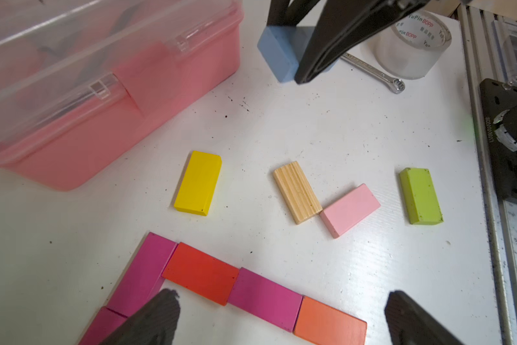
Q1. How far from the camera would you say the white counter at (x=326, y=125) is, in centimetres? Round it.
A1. 28 centimetres

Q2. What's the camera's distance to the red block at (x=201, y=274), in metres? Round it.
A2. 0.19 metres

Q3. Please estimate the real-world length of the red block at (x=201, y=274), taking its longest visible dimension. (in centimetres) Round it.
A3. 6 centimetres

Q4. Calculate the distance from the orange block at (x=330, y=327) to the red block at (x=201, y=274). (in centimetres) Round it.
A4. 12 centimetres

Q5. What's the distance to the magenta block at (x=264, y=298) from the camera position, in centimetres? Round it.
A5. 19 centimetres

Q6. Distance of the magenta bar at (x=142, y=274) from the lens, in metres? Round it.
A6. 0.18 metres

